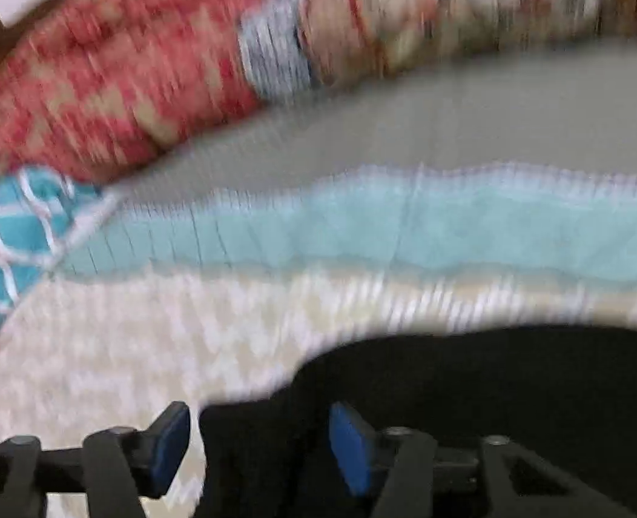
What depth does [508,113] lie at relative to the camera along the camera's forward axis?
0.371 m

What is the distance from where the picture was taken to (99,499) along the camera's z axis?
2.33 inches

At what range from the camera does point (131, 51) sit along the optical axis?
726 mm

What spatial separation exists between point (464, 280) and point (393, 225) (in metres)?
0.078

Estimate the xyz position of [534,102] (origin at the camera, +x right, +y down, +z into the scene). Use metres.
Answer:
(0.201, -0.146, 0.366)

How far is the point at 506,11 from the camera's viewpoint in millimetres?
410

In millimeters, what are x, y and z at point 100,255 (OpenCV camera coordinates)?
(-267, -9, 514)

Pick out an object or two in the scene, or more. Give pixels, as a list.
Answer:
- pants [541,400]

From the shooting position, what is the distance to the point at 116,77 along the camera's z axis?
0.681m

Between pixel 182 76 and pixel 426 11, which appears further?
pixel 182 76

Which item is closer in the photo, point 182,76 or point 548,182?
point 548,182

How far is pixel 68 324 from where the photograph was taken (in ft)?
1.389

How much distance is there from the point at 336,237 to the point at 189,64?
16.43 inches

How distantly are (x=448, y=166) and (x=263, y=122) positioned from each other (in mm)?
293

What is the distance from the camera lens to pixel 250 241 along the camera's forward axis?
1.284 feet

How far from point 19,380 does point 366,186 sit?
0.401 m

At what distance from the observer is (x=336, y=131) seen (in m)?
0.466

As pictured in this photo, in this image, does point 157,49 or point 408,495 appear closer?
point 408,495
